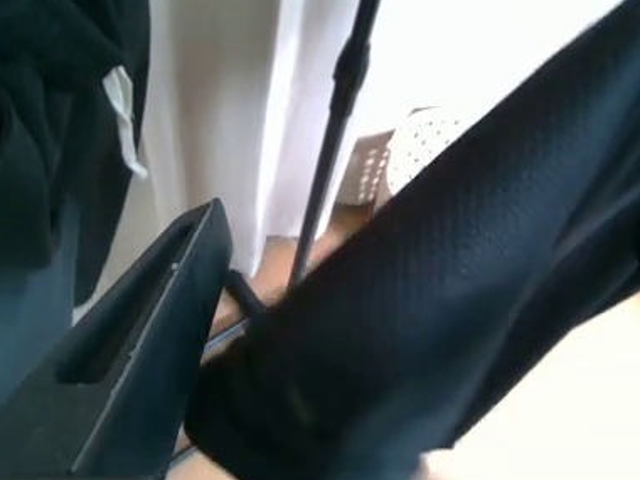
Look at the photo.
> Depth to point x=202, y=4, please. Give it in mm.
678 millimeters
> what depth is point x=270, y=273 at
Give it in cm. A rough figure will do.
130 centimeters
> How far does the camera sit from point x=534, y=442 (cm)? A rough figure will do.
122 centimeters
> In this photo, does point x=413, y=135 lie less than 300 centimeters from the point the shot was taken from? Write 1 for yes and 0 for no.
1
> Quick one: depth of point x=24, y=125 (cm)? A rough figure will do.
26 centimeters
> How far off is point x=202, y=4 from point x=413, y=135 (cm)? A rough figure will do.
63 centimeters
